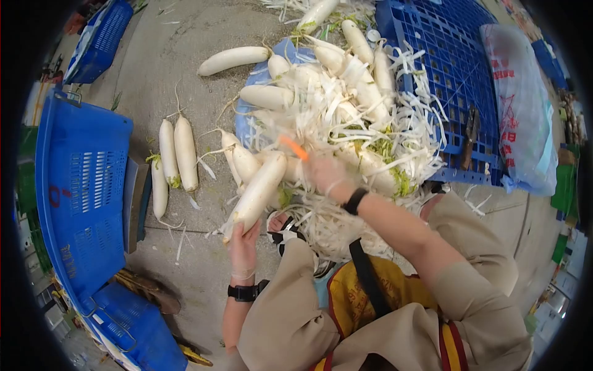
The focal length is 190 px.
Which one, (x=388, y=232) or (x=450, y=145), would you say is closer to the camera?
(x=388, y=232)

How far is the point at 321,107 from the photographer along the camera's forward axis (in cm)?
41.4

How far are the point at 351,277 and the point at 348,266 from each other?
3.8 cm

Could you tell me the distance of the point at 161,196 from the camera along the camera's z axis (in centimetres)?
54.1

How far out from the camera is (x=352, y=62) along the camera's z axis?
38.2 cm

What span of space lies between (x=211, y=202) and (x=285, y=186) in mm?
272

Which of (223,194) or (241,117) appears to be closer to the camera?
(241,117)

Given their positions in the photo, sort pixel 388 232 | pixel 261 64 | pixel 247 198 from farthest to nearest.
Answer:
pixel 261 64 > pixel 247 198 > pixel 388 232

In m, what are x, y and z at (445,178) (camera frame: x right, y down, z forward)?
(0.415, -0.033, 0.442)

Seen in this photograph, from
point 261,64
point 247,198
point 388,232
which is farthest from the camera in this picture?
point 261,64

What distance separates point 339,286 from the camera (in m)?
0.401

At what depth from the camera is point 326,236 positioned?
20.01 inches

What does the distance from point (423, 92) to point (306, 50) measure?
376mm

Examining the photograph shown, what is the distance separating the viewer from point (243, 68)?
1.713ft

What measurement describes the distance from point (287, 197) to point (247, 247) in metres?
0.189

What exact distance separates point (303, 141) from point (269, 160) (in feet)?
0.361

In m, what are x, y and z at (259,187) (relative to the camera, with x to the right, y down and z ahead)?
(-0.096, -0.005, 0.405)

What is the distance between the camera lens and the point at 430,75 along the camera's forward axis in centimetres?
39.7

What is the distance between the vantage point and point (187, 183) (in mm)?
526

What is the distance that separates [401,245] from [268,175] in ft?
1.012

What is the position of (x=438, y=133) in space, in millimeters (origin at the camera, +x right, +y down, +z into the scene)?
(372, -155, 414)

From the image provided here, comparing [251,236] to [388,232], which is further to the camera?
[251,236]

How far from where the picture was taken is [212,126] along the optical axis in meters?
0.551
